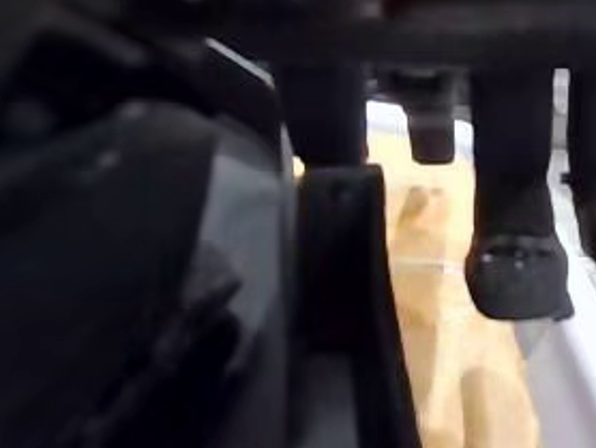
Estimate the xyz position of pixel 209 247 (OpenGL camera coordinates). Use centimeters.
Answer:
(-1.0, -0.3, -7.7)

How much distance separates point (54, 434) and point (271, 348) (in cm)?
2.1

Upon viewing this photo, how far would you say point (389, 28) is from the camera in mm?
56

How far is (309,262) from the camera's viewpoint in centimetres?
7.5

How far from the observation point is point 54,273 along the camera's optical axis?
52 mm

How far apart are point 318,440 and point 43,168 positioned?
3.4cm

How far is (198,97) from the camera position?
0.06 meters

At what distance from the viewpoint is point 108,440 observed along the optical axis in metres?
0.07

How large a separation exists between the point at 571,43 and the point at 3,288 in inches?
2.23

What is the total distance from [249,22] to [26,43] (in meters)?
0.02

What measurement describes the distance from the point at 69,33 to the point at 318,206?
3.5 cm

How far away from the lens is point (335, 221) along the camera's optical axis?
80mm

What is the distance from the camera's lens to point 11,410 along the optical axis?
0.180 ft

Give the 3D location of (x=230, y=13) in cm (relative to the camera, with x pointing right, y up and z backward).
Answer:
(-0.6, 1.9, -6.0)

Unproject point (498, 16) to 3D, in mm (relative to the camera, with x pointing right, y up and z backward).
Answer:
(19, 19, -58)

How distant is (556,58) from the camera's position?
6.8 centimetres

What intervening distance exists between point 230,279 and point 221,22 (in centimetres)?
3.0

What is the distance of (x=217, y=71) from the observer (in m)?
0.07
